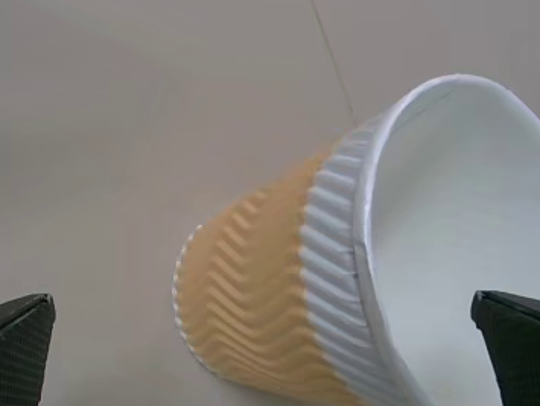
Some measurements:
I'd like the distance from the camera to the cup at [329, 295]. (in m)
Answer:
It's roughly 0.119 metres from the lens.
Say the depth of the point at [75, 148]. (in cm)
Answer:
It's about 17.5 centimetres away.
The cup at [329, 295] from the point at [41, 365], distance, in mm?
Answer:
Just about 56 millimetres.
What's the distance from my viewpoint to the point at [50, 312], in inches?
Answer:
Estimated at 3.8 inches.
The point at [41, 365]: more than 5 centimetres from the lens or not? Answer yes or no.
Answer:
yes
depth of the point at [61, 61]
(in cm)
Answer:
Roughly 17.7 centimetres.
